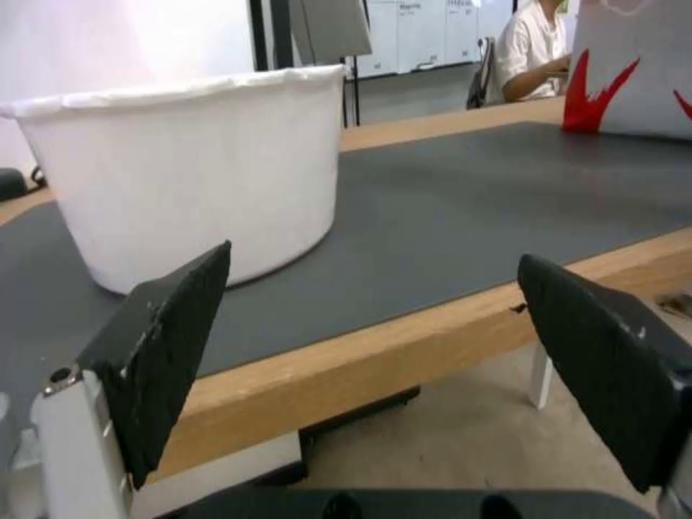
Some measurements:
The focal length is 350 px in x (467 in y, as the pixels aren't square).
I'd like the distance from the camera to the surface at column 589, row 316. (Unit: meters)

~0.089 meters

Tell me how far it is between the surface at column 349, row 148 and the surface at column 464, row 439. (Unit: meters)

~0.915 meters

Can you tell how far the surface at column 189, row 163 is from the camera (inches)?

~7.8 inches

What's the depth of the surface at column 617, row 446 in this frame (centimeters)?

~8.1 centimeters

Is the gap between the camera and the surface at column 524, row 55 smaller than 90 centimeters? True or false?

False

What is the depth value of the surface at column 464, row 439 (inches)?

~45.9 inches

